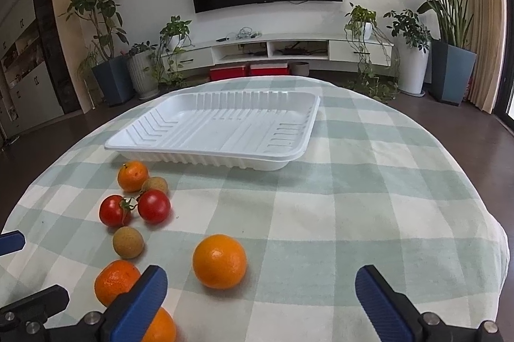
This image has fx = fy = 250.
Would pushing the orange at (220,256) to the left, as seen from the camera, move it toward the small brown kiwi-like fruit at (127,238)? -> yes
From the camera's view, which side of the orange at (220,256) should I push, right or left, to slide it away from the small brown kiwi-like fruit at (127,238)? -> left
